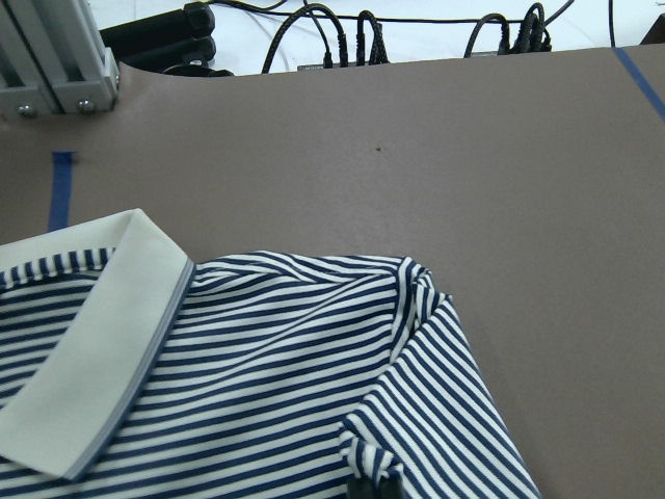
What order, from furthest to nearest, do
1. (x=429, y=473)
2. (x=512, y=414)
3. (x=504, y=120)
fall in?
(x=504, y=120), (x=512, y=414), (x=429, y=473)

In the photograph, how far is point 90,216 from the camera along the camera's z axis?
264mm

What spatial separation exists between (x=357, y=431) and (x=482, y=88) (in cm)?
25.9

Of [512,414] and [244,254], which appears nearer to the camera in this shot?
[512,414]

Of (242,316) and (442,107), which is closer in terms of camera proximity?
(242,316)

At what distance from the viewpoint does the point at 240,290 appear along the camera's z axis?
241 mm

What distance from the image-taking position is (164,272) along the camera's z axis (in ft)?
0.786

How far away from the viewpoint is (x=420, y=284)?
0.243 m

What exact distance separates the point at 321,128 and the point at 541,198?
0.144m

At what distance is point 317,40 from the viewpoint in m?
0.520

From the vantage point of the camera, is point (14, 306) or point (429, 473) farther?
point (14, 306)

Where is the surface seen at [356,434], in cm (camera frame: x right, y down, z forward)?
(0.9, 7.4, 19.1)

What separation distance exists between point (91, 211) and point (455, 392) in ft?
0.692

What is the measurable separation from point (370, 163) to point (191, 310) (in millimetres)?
138

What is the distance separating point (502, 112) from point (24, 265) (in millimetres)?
303

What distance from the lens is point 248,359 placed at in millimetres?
226

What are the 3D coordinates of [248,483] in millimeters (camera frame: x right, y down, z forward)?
(-36, 99, 201)

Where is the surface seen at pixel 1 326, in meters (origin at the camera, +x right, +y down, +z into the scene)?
(-0.156, 0.037, 0.225)

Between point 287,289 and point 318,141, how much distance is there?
107 millimetres

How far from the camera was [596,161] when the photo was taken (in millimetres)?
315

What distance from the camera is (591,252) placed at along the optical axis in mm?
277

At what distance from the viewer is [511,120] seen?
329mm

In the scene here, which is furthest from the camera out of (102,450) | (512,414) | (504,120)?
(504,120)
